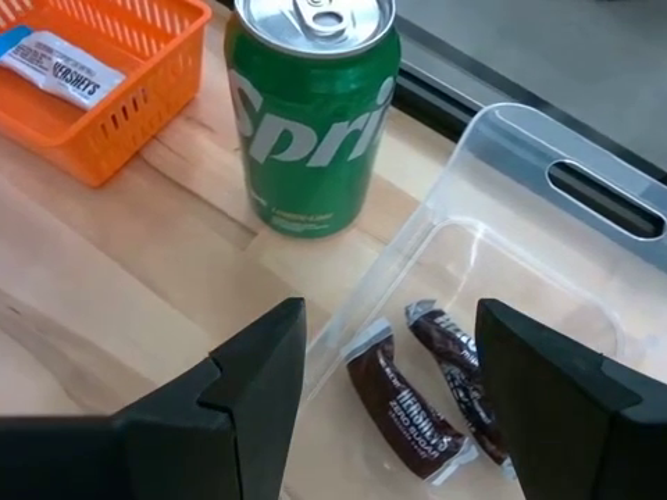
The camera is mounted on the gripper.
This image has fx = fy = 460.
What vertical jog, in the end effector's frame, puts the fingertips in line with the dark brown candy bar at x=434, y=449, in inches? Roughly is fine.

3 in down

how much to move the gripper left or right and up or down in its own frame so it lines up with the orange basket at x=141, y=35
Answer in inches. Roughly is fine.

6 in to the left and 3 in up

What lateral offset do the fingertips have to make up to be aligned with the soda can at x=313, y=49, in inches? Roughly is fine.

1 in to the left

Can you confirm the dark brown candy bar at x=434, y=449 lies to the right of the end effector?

yes

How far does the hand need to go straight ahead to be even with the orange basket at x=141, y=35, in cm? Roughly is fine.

20 cm

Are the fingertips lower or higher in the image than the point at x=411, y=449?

higher

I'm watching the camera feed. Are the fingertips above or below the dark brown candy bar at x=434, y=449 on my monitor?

above

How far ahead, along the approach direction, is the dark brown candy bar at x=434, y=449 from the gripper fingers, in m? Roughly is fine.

0.05 m

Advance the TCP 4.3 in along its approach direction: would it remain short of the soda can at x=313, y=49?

no

